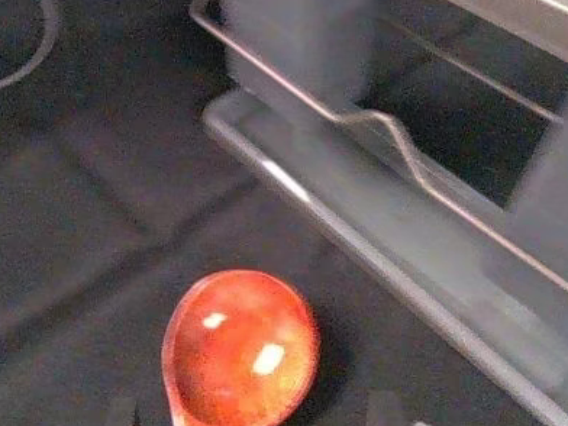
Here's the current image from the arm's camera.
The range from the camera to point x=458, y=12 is 39 cm.
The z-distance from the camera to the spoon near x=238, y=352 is 25 cm.
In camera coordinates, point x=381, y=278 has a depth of 27 cm.
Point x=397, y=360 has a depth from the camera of 26 cm.
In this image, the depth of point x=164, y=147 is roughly 32 cm.
